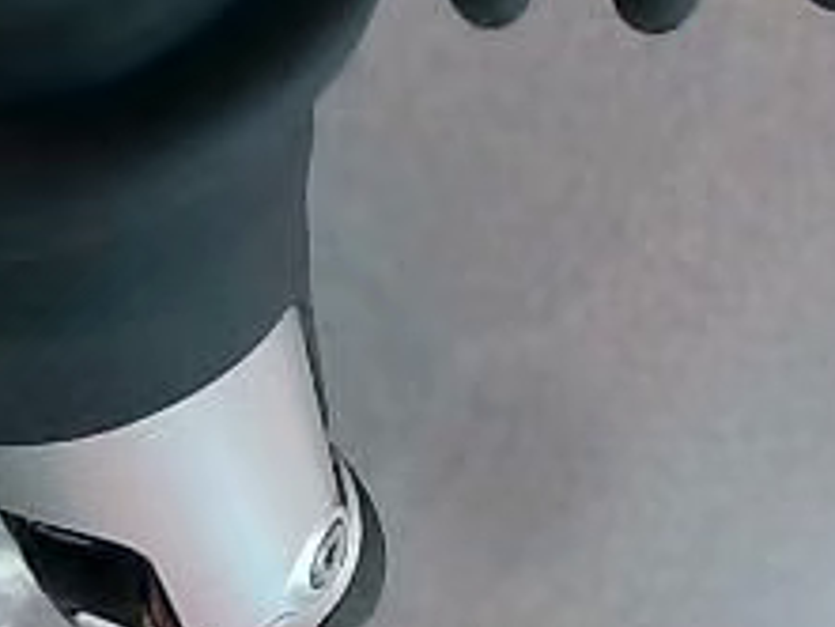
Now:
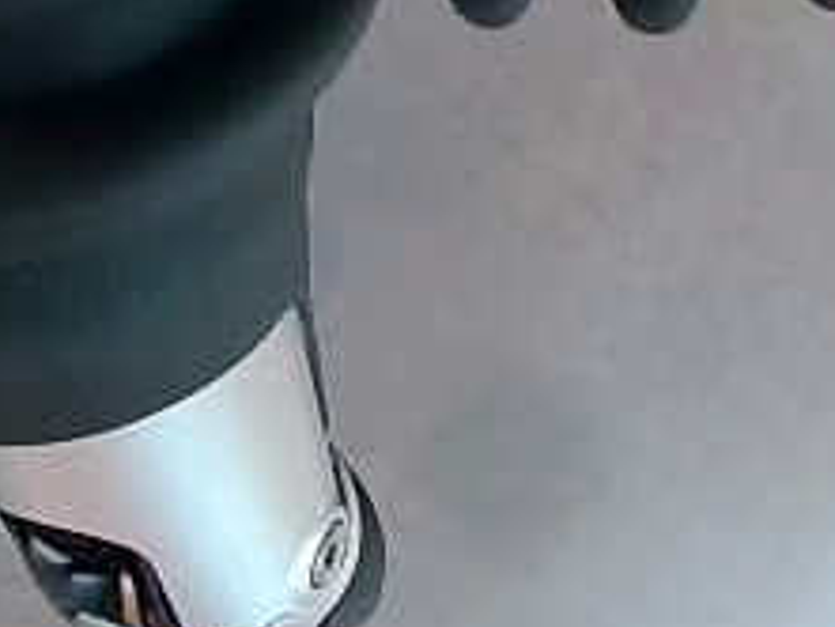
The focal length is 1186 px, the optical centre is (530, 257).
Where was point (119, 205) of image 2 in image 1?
on the gripper
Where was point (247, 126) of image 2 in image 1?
on the gripper
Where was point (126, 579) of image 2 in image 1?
on the gripper
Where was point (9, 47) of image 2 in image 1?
on the gripper
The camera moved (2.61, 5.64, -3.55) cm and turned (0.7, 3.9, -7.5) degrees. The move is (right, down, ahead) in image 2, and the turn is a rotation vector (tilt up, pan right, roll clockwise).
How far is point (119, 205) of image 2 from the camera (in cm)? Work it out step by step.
Match in image 1: it moves with the camera, so can't triangulate
Depth ≈ 7.3 cm
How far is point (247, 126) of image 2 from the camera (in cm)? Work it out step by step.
Match in image 1: it moves with the camera, so can't triangulate
Depth ≈ 7.6 cm
